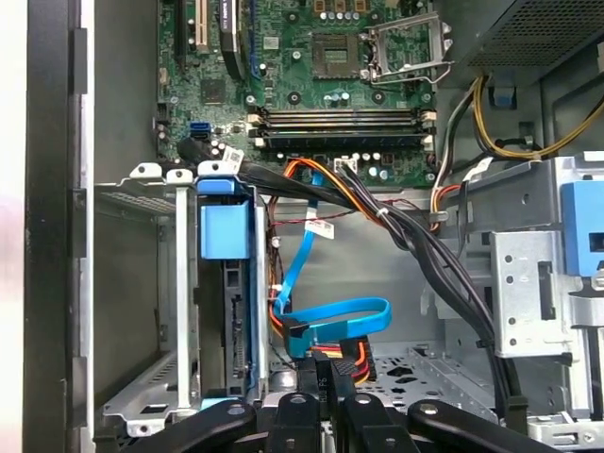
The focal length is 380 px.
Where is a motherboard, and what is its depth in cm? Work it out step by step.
Location: (262, 77)
Edge pixels: (158, 93), (432, 93)
Apparent size = 432 - 158 = 274 px
Actual size: about 24.3 cm
Distance from the camera = focal length * actual size / apparent size = 380 * 24.3 / 274 = 33.7 cm
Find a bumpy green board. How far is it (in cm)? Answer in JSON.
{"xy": [200, 93], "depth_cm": 32.6}
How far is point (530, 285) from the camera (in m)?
0.18
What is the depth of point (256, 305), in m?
0.19
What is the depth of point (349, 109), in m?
0.32
